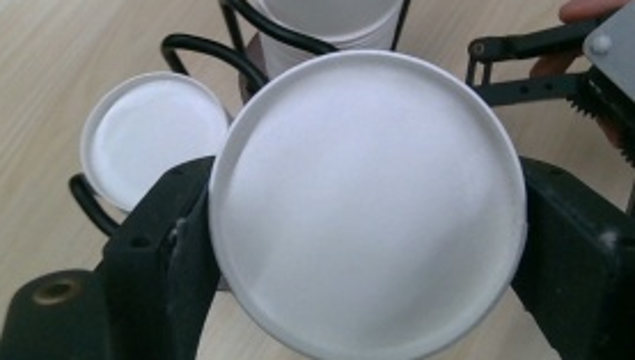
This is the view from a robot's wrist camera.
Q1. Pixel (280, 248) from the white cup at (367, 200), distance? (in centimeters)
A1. About 1.8 cm.

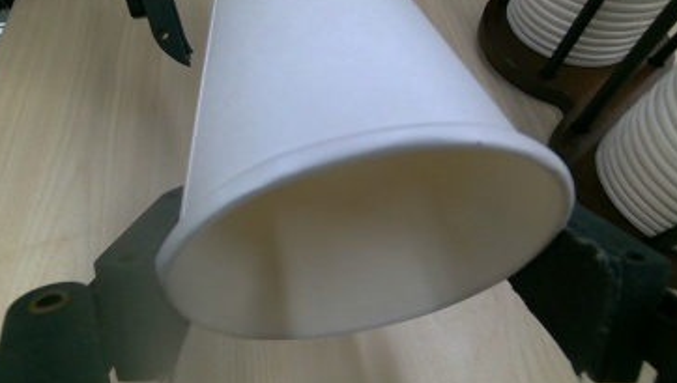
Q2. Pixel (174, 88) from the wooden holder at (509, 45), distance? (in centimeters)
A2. About 19.6 cm.

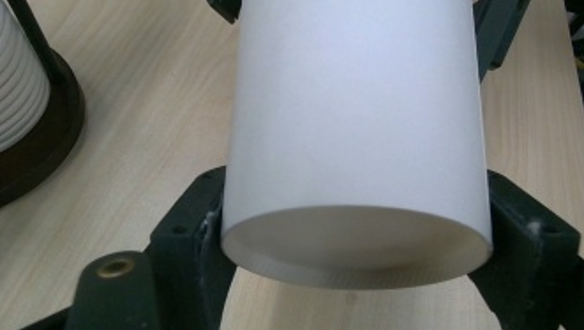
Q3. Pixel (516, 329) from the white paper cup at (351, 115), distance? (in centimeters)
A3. About 5.2 cm.

